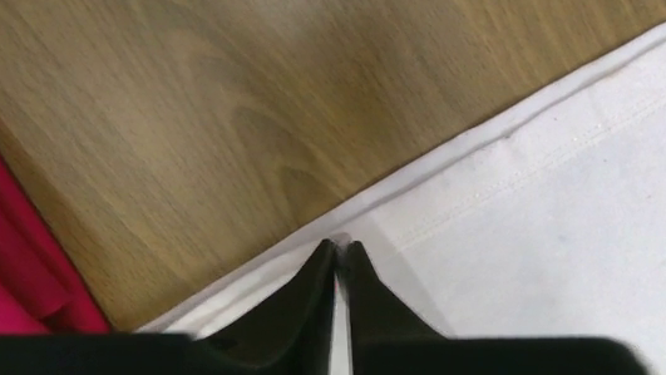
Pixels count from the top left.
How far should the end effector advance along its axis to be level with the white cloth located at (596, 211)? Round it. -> 3 centimeters
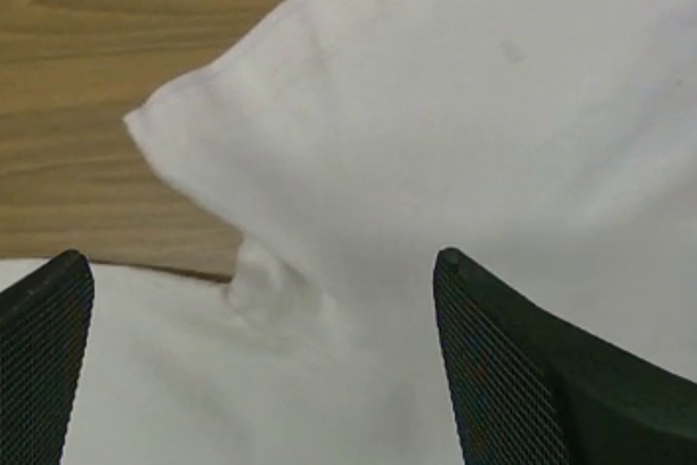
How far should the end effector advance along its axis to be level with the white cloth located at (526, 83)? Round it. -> 9 centimeters
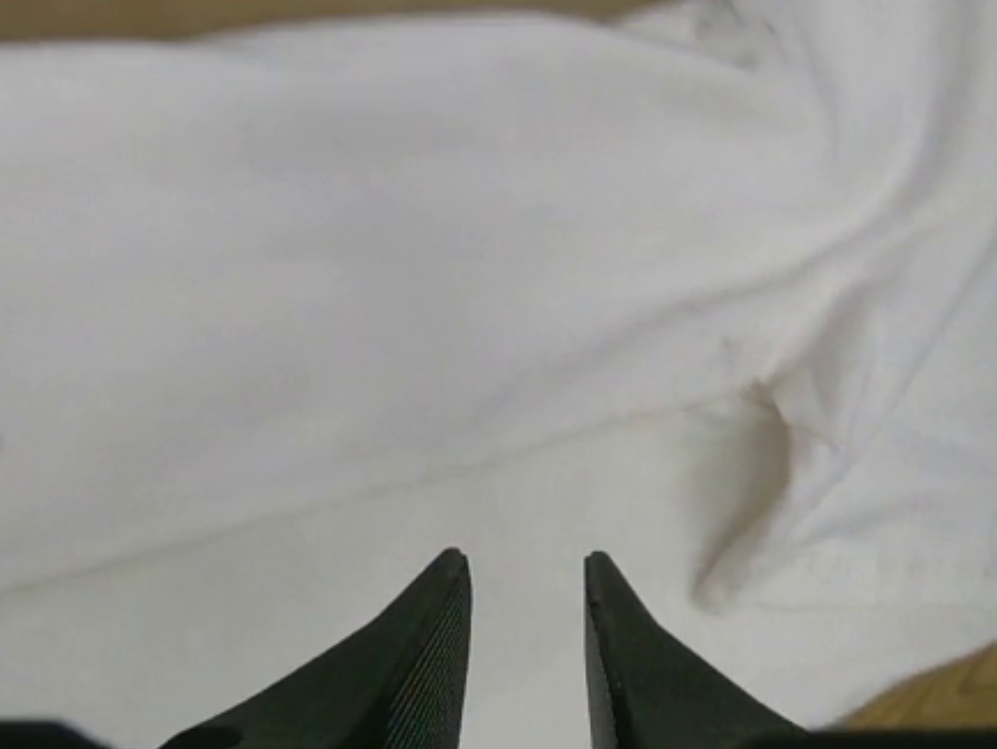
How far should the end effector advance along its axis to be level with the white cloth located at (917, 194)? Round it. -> 15 centimeters
